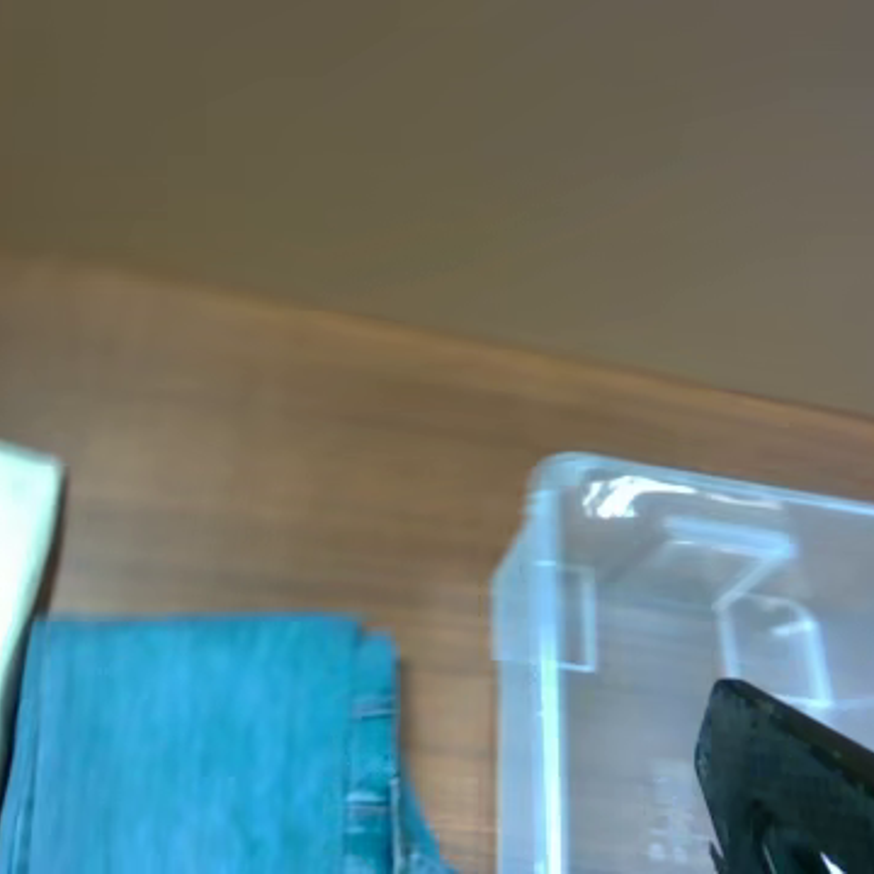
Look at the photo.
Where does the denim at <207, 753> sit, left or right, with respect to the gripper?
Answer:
For the denim at <207, 753>, it's left.
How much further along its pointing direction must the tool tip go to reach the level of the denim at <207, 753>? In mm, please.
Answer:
About 253mm.
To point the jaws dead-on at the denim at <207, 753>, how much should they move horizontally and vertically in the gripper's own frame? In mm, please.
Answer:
Go 68mm to the left and 286mm down.
